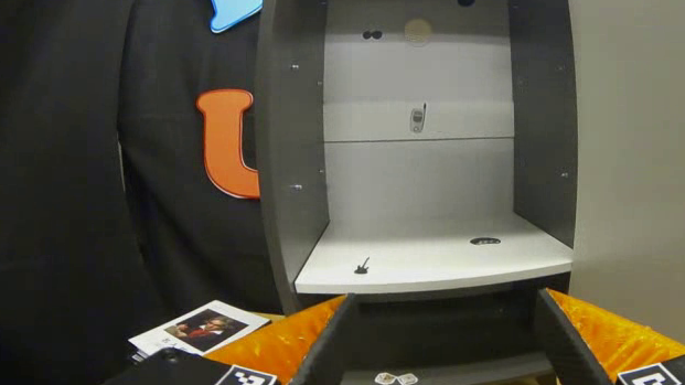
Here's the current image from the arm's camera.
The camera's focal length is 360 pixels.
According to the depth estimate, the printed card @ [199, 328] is 23.7in from the camera.
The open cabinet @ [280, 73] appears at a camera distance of 14.1in.
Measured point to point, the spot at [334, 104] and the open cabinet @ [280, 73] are 9.4in apart.
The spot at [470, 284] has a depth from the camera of 14.1in.
